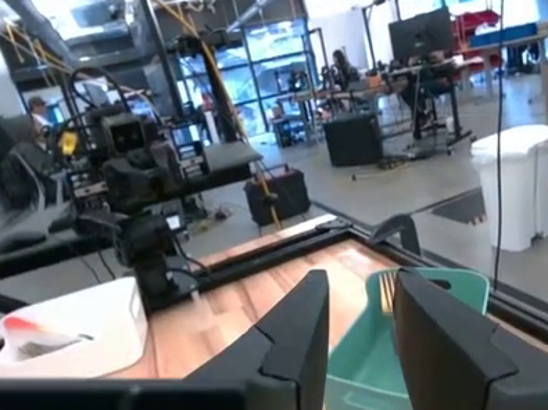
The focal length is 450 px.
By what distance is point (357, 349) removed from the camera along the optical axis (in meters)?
0.477

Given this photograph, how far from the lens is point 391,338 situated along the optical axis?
0.517m

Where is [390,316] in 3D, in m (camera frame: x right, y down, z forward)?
(0.141, 0.134, 0.526)

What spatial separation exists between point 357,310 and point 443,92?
465.1 centimetres

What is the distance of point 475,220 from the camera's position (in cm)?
285.0

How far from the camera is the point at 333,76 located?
17.635 ft

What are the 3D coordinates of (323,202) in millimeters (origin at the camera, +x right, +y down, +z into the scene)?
(468, -18, 4073)

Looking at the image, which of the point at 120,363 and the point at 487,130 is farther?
the point at 487,130

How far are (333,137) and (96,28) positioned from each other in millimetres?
2914

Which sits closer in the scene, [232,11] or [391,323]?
[391,323]

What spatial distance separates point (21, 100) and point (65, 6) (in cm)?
128.0

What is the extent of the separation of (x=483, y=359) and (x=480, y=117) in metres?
5.735

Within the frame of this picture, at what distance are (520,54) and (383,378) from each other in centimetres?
603.0

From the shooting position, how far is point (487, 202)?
2.400 metres

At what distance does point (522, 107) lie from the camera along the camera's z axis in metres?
4.944

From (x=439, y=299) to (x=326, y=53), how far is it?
575.1 cm

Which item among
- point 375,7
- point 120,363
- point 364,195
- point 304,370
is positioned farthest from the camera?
point 375,7

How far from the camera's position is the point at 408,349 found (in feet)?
0.301

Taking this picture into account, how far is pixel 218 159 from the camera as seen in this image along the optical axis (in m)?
1.305

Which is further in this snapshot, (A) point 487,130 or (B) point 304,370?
(A) point 487,130

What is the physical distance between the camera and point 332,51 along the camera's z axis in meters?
5.525

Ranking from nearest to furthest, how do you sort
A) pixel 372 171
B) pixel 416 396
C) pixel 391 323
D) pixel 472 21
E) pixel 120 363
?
pixel 416 396 < pixel 391 323 < pixel 120 363 < pixel 372 171 < pixel 472 21

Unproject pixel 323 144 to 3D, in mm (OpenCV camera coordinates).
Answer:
(670, -784, 5838)
